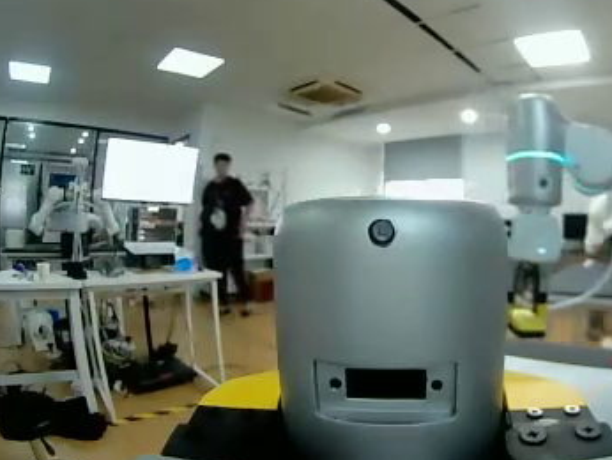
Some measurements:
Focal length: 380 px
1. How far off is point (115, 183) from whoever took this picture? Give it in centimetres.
199.3 centimetres
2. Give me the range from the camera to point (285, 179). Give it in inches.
217.0 inches
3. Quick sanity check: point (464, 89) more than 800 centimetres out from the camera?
No
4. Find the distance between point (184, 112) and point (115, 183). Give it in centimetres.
359.3 centimetres
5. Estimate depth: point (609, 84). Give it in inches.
107.0 inches
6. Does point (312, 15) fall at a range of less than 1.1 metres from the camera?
No
